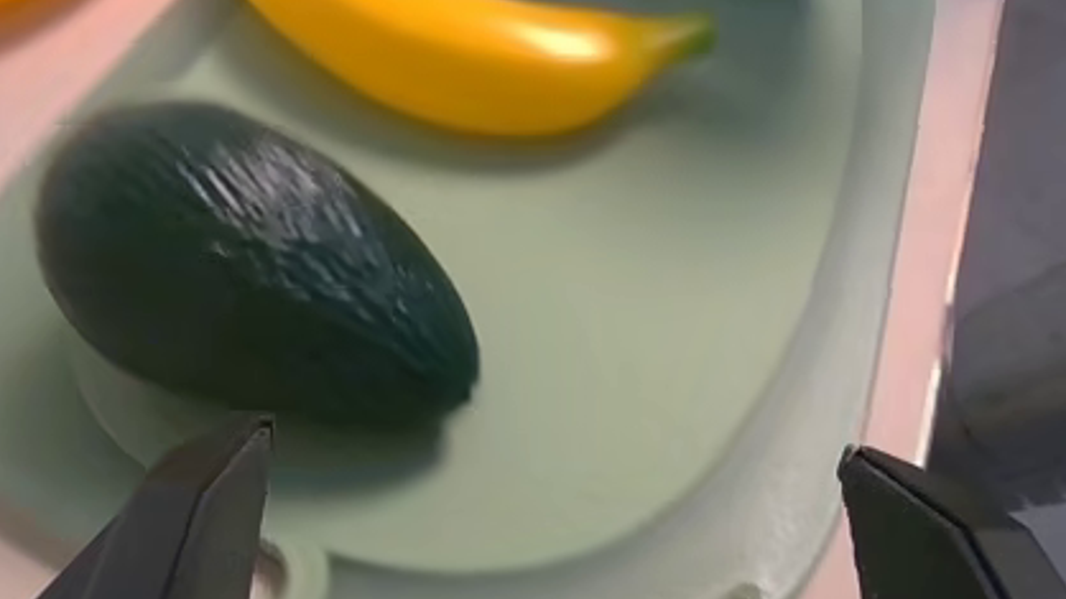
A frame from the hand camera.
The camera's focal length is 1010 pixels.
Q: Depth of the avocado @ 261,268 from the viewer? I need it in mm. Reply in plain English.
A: The z-distance from the camera to the avocado @ 261,268 is 178 mm.
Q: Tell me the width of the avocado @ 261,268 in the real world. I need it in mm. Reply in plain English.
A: A grasp on the avocado @ 261,268 requires a jaw opening of about 52 mm.
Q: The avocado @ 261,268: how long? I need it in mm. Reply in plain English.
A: Lengthwise, the avocado @ 261,268 comes in at around 91 mm.
